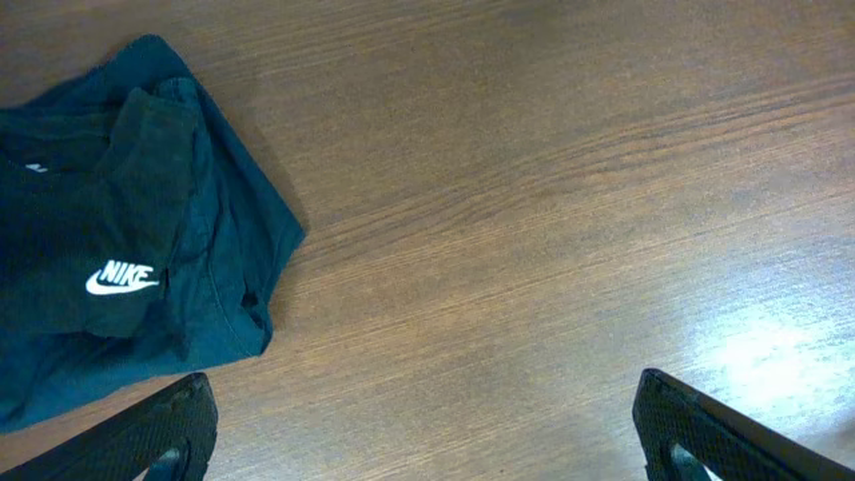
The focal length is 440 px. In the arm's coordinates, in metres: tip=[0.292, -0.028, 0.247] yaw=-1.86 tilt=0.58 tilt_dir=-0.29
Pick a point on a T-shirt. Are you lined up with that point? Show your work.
T-shirt: pixel (140, 282)
Spot straight below the gripper: (426, 323)
Error right in the picture: about -0.195 m
Error up in the picture: about 0.029 m
Picture right, in the arm's axes = (cos(yaw), sin(yaw)) = (cos(-1.86), sin(-1.86)) = (-0.285, -0.958)
Picture up, in the arm's axes = (-sin(yaw), cos(yaw)) = (0.958, -0.285)
Move = error right * picture right + error up * picture up = -0.195 * (-0.285, -0.958) + 0.029 * (0.958, -0.285) = (0.083, 0.179) m
Goal = tip + move = (0.292, -0.028) + (0.083, 0.179) = (0.375, 0.151) m
Distance to move = sqrt(0.083^2 + 0.179^2) = 0.197 m
Lined up (within 0.02 m)? 0.197 >= 0.02, so no
